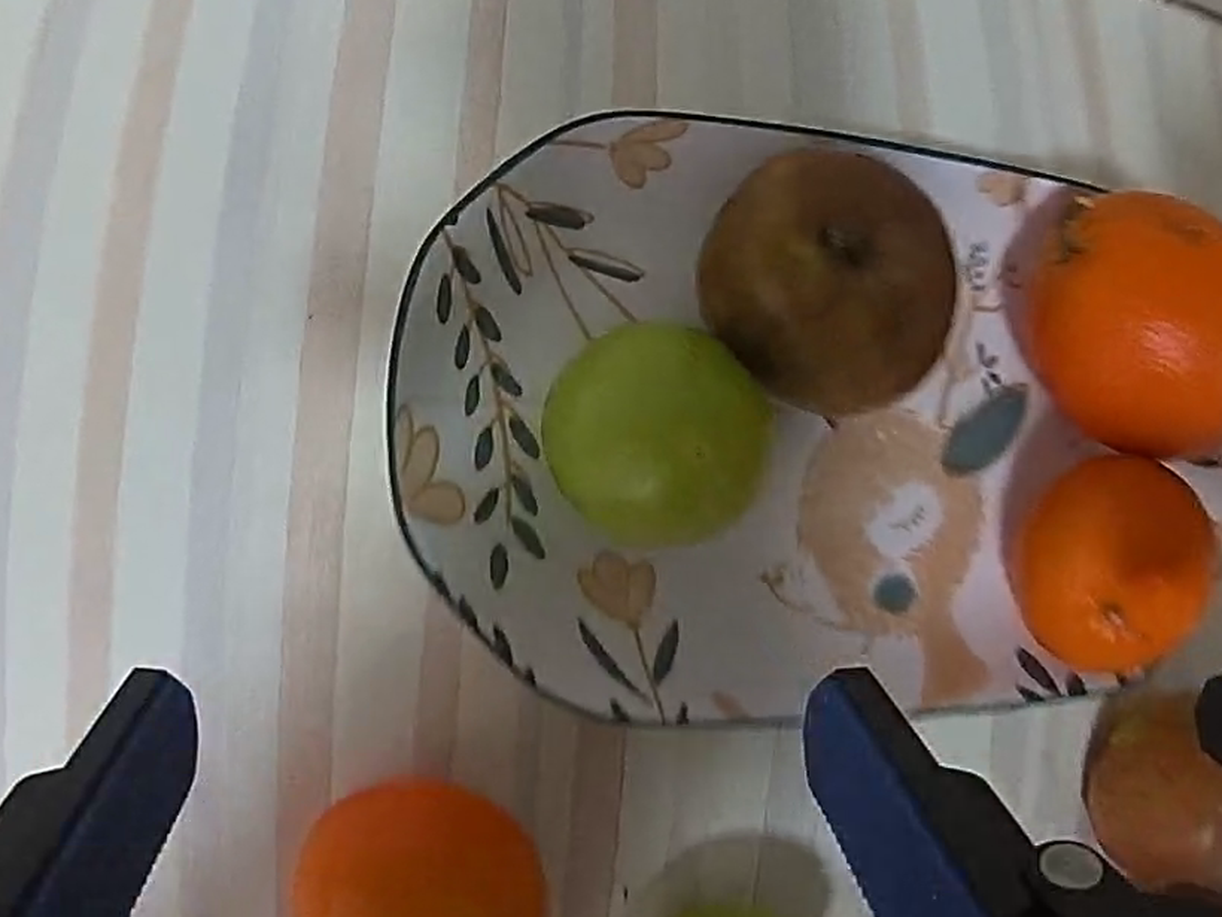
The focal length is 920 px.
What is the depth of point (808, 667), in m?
0.23
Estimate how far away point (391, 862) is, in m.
0.19
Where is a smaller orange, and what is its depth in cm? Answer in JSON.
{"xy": [1113, 558], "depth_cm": 19.3}
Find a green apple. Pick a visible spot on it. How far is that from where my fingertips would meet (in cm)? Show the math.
Where the fingertips would meet: at (493, 666), depth ≈ 13.1 cm
Green apple: at (653, 433), depth ≈ 18.6 cm
Forward = object depth - fingertip depth = 18.6 - 13.1 = 5.5 cm
Right of the fingertips ≈ 3.3 cm
Down from the fingertips ≈ -3.4 cm
Distance = sqrt(forward^2 + right^2 + down^2) = sqrt(5.5^2 + 3.3^2 + (-3.4)^2) = 7.3 cm
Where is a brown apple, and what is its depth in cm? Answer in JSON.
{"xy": [827, 279], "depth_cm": 18.8}
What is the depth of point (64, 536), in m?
0.23
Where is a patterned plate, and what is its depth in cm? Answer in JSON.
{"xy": [473, 369], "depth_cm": 23.0}
